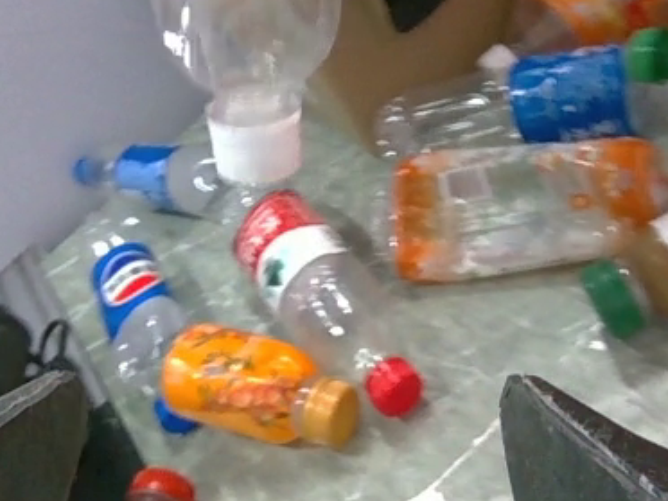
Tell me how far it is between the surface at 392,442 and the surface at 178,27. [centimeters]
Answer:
~29.3 cm.
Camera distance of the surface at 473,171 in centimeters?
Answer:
~49.3 cm.
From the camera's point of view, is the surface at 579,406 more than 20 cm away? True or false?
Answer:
False.
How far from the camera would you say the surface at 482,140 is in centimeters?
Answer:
~51.9 cm.
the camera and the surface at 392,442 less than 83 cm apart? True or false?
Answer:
True.
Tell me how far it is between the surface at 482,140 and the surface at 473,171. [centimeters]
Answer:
~3.6 cm.
